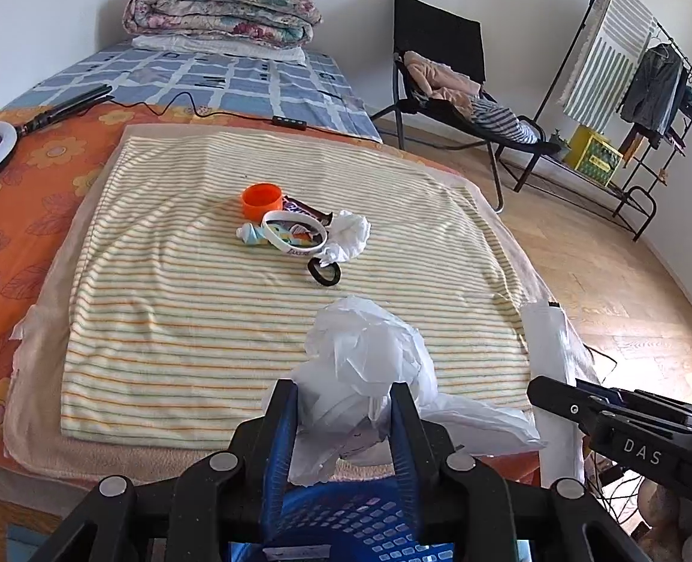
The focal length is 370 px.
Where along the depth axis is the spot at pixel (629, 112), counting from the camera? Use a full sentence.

The spot at pixel (629, 112) lies at roughly 171.5 centimetres from the camera.

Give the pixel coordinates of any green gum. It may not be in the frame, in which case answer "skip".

skip

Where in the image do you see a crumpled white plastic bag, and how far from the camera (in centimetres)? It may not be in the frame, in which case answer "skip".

(368, 350), 12.4 centimetres

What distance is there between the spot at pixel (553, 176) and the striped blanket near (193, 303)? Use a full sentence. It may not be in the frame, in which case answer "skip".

Measured in 3D, the distance from the spot at pixel (553, 176) to the striped blanket near (193, 303) is 261.9 centimetres.

